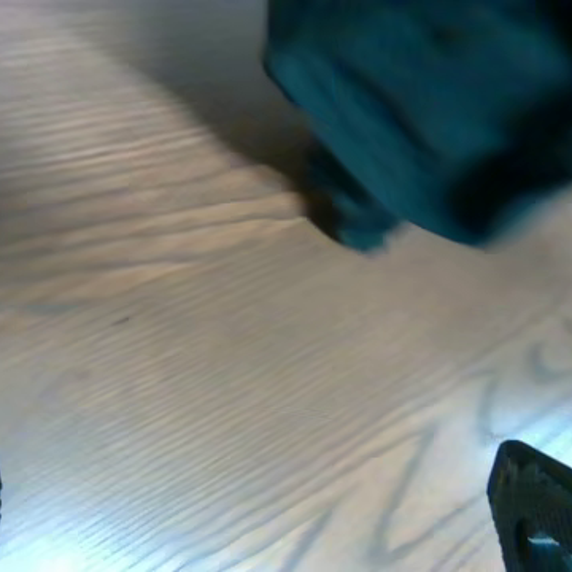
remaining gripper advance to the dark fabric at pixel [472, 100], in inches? About 7.5 in
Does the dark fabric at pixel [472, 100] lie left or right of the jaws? Right
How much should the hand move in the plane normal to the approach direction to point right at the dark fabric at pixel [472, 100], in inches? 4.5 in to the right / 1.7 in up
